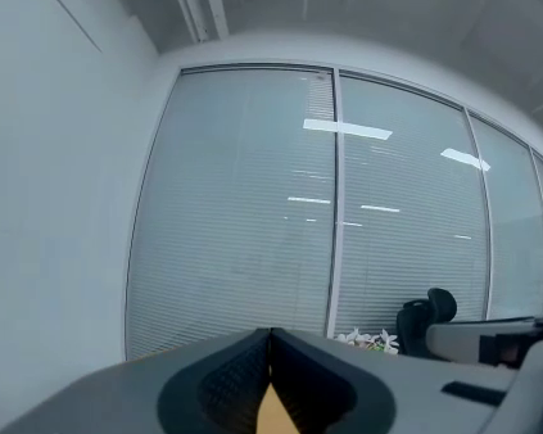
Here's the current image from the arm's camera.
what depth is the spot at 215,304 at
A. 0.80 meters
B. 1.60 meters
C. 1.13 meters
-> A
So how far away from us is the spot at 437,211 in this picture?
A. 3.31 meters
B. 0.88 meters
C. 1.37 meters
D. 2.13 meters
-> B
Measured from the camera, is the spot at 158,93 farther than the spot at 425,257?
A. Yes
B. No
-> A
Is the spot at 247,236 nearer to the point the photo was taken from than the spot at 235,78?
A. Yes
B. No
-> A
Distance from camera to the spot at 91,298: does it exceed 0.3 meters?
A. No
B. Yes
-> B
